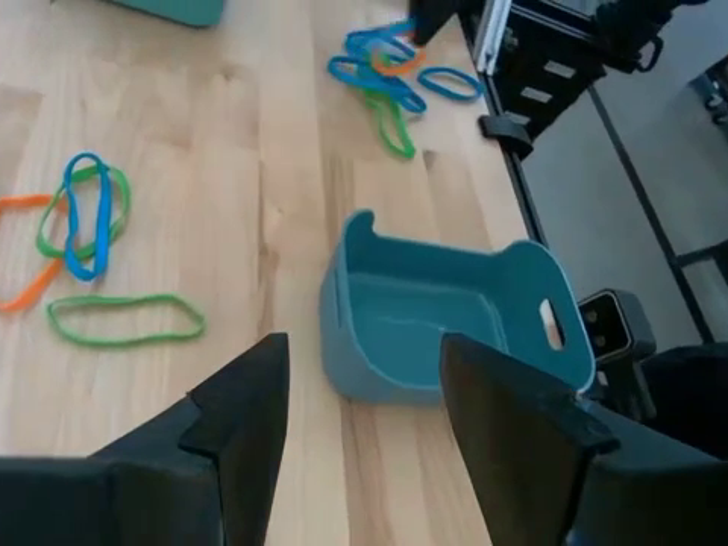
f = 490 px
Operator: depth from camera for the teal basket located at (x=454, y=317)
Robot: 34.2 cm
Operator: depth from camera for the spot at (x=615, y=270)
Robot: 192.9 cm
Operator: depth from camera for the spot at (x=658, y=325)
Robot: 186.9 cm
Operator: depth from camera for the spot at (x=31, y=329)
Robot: 22.4 cm
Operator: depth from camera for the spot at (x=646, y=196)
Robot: 231.3 cm
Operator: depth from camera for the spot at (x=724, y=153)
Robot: 292.9 cm
